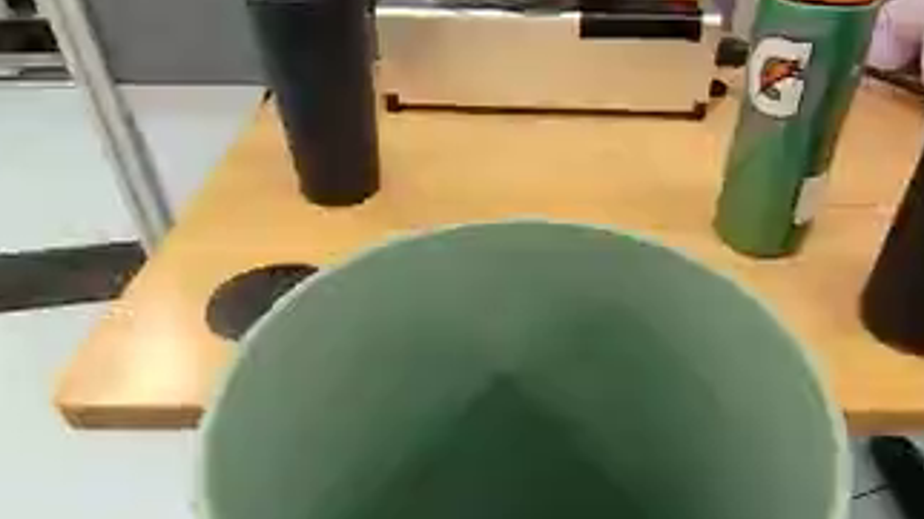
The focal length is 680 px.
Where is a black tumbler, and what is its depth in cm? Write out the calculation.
Position in the image: (325, 96)
Opposite edges: (271, 98), (374, 73)
Apparent size = sqrt((374 - 271)**2 + (98 - 73)**2) = 106 px
Actual size ~ 8.2 cm
Distance = focal length * actual size / apparent size = 680 * 8.2 / 106 = 52.6 cm
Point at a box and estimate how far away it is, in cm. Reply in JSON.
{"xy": [546, 58], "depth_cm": 70.3}
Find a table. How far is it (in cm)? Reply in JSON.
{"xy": [561, 176], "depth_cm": 63.6}
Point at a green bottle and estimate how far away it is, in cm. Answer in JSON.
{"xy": [790, 116], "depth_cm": 46.1}
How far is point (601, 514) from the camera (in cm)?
15.1
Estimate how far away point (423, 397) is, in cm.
13.0
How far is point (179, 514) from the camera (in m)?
1.16
